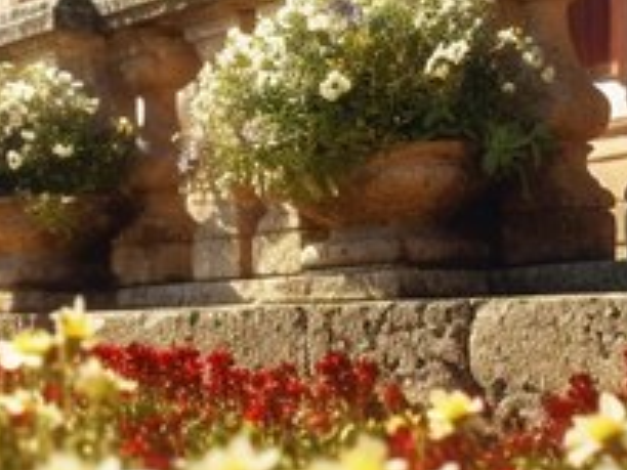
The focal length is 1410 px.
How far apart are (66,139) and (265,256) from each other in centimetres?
109

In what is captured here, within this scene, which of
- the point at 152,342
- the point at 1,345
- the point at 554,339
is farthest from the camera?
the point at 152,342

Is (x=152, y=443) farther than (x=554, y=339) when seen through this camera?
No

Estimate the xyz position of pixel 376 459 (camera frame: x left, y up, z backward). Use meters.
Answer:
(-0.09, -0.31, -1.98)

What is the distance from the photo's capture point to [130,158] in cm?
580

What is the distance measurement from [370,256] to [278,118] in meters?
0.52

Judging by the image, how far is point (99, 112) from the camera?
585 cm

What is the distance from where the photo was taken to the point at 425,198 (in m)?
4.34

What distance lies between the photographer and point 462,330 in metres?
4.05

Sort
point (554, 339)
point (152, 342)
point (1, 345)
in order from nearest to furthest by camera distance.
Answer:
point (1, 345) < point (554, 339) < point (152, 342)

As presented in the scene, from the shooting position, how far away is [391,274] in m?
4.30

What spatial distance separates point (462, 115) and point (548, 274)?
0.55 metres

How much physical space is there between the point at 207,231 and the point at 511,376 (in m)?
1.81

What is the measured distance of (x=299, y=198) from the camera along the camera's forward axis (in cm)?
447

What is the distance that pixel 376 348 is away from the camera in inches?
167

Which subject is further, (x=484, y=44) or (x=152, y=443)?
(x=484, y=44)

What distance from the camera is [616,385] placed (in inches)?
144

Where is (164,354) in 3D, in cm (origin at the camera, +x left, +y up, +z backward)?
(43, -34, -402)

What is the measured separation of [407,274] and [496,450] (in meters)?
1.14

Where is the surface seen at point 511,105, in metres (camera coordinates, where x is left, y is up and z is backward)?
(-0.60, 0.40, -4.36)

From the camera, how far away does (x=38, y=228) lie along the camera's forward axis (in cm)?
568

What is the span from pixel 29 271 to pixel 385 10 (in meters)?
2.21
